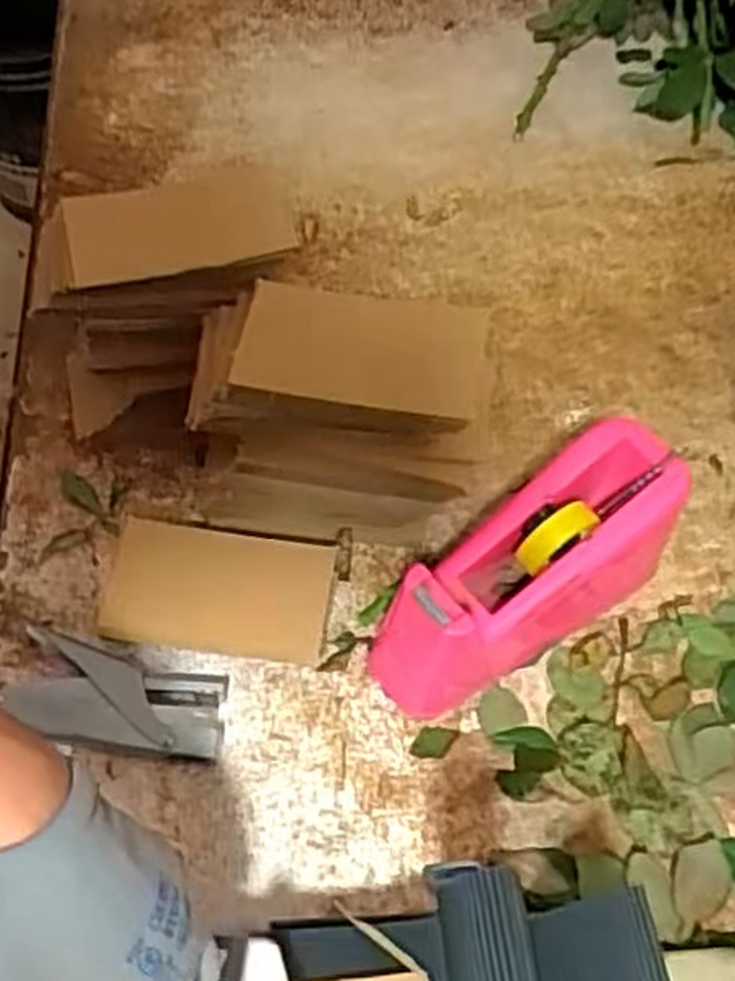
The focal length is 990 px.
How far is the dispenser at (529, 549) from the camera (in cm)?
60.0
